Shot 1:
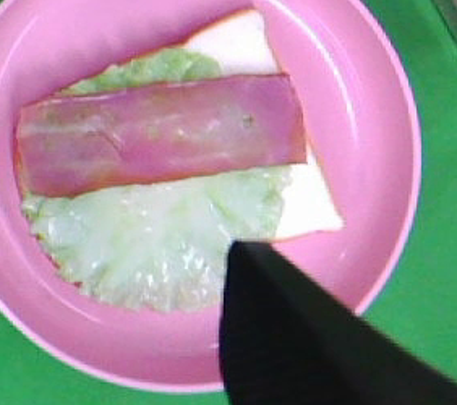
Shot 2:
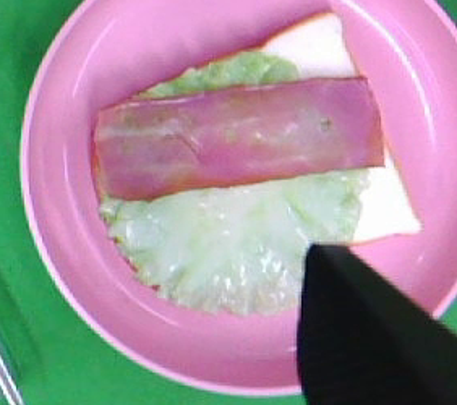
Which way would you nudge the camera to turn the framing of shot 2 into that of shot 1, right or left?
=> right
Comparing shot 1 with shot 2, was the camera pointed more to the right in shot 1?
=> yes
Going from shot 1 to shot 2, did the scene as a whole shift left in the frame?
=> no
